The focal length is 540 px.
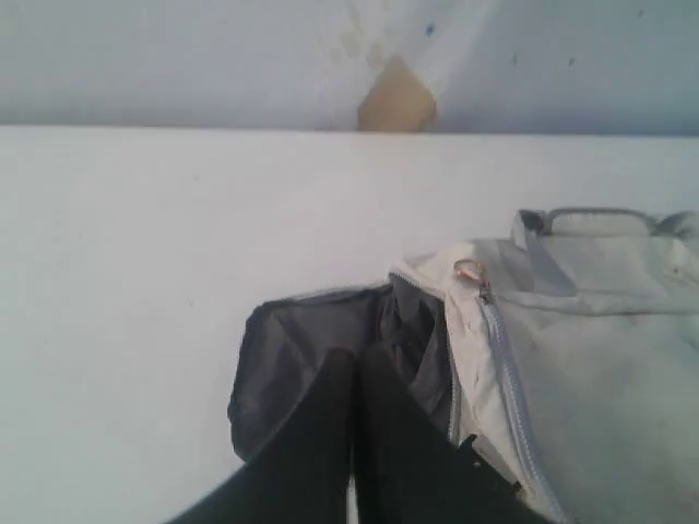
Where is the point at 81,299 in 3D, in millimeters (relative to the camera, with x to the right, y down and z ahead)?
(-313, 73, 638)

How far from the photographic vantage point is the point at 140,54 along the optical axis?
72.5cm

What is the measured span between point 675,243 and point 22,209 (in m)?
0.816

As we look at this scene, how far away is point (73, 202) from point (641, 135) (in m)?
0.819

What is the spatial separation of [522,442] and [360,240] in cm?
33.9

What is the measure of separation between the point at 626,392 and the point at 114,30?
70.1 centimetres

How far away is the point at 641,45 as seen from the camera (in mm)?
681

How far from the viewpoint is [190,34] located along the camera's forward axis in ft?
2.287

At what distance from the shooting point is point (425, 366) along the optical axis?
19.34 inches

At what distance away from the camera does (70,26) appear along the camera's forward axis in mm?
691

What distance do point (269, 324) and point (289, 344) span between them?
3.8cm

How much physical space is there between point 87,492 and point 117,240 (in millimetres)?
307

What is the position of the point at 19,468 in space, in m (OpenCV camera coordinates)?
(-0.312, 0.220, 0.515)

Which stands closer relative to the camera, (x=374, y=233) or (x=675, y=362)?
(x=675, y=362)

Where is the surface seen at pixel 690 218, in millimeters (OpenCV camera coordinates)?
(393, -22, 622)

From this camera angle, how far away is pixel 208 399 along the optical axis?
554 mm

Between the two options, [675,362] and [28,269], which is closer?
[675,362]

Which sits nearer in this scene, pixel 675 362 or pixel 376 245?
pixel 675 362

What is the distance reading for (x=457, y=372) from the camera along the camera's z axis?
450mm

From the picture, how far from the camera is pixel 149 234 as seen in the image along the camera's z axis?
0.699m

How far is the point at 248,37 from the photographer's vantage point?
698mm
